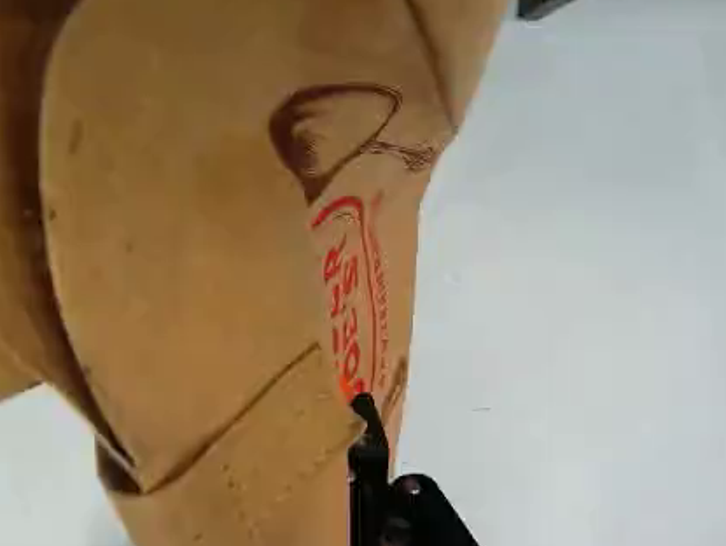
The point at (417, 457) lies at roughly 75.8 centimetres from the camera.
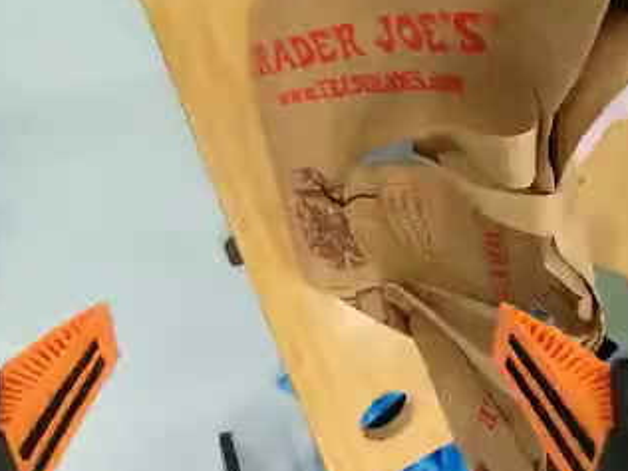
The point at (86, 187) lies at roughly 107.6 centimetres from the camera.
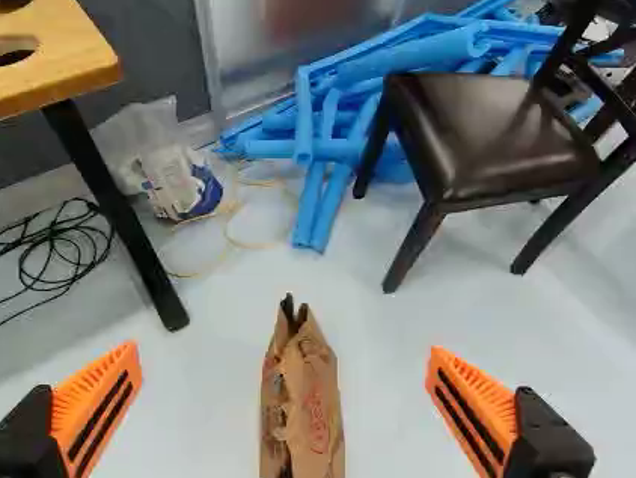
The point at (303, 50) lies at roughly 140.2 centimetres from the camera.
